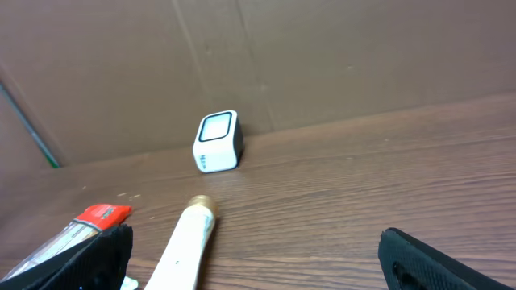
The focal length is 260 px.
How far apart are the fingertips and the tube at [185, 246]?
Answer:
25.8 cm.
